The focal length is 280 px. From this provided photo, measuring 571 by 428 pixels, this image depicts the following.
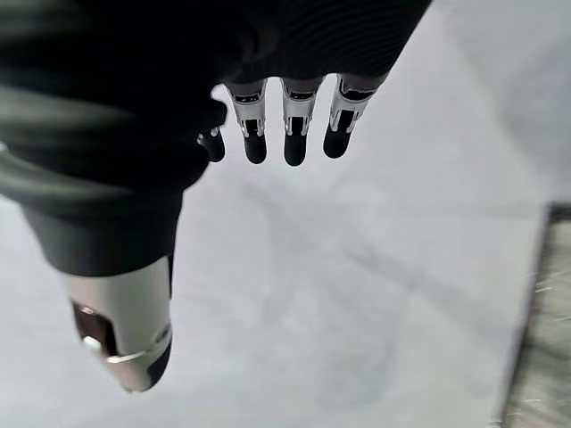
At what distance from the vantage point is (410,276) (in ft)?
1.103

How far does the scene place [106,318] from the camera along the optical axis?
0.072m

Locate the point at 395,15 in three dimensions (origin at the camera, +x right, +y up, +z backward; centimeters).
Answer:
(3.0, 5.0, -6.7)

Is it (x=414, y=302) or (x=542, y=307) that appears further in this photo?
(x=542, y=307)

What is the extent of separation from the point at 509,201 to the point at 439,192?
18.3 cm

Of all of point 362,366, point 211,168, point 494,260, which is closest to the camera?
point 211,168

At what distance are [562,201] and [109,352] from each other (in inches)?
27.44

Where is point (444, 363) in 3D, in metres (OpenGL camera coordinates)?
(0.237, -0.187, -0.385)

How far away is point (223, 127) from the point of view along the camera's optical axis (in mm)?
211

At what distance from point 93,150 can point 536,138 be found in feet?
1.838

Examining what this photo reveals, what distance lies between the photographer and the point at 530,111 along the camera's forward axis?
0.374 m

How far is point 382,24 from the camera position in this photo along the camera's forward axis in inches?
2.69

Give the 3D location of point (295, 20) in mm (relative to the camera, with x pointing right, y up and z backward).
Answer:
(5, 46, -63)

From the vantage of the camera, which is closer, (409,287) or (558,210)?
(409,287)

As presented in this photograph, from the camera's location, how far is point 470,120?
1.209 ft

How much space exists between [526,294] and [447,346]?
0.242 metres

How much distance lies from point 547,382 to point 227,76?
27.92 inches

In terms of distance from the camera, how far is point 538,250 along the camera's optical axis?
0.503 metres

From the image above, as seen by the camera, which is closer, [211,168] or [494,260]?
[211,168]

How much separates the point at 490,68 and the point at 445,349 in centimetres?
36.9

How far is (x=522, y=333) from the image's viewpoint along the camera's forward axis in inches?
19.73

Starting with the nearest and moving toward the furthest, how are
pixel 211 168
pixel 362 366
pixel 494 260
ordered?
pixel 211 168
pixel 362 366
pixel 494 260

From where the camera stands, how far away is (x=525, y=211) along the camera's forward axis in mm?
463
